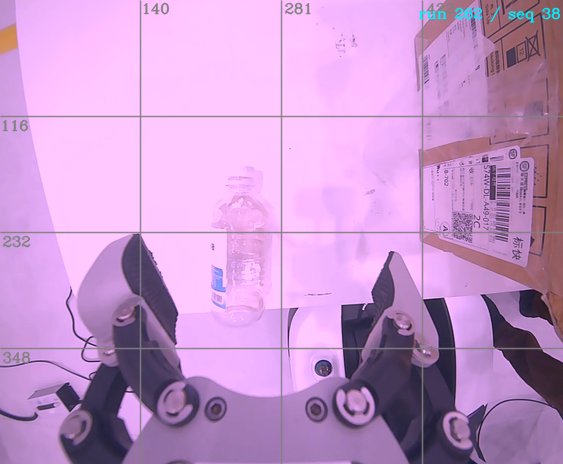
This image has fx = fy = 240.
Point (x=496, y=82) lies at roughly 17.2 cm from the camera.
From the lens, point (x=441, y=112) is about 24.8 cm away.
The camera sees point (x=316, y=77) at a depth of 27.6 cm.
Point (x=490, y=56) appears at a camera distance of 17.2 cm.
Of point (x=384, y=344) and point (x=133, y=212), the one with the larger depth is point (x=133, y=212).
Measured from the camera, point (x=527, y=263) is 15.9 cm away.
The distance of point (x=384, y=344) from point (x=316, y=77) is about 29.2 cm.
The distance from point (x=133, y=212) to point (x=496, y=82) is 39.0 cm.
